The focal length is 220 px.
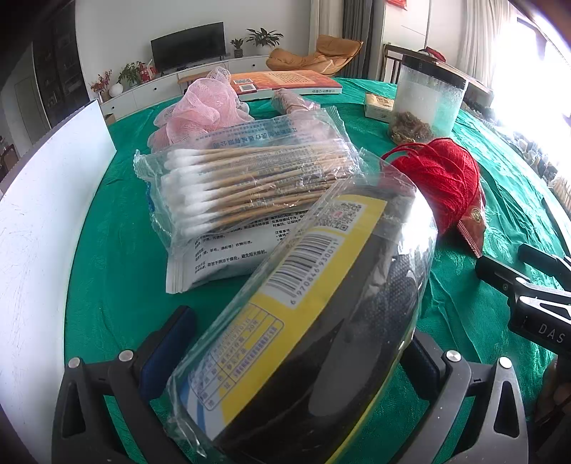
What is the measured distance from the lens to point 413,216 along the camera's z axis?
7.3 cm

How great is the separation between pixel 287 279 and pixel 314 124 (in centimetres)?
12.2

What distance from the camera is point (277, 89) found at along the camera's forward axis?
30.8 cm

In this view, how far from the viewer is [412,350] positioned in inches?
2.89

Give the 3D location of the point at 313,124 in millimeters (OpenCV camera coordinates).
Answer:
(18, -85, 138)

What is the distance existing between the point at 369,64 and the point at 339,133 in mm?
2699

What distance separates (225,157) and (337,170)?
6.9 cm

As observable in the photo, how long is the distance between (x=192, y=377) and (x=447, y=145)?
20.1cm

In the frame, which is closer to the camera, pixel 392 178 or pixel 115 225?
pixel 392 178

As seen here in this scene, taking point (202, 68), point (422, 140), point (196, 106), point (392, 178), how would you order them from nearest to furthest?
point (392, 178), point (196, 106), point (422, 140), point (202, 68)

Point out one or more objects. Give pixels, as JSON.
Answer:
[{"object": "black lid", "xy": [433, 69]}, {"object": "pink mesh bath sponge", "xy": [203, 106]}]

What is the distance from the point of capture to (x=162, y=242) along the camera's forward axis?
105mm

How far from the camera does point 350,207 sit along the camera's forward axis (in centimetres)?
7.8

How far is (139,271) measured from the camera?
0.125 metres

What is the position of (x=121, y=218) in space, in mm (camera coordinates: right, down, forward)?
(-151, -24, 155)

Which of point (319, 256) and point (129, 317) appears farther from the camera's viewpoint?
point (129, 317)

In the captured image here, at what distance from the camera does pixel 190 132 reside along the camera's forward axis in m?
0.145

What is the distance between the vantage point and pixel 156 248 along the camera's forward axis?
13.7 centimetres
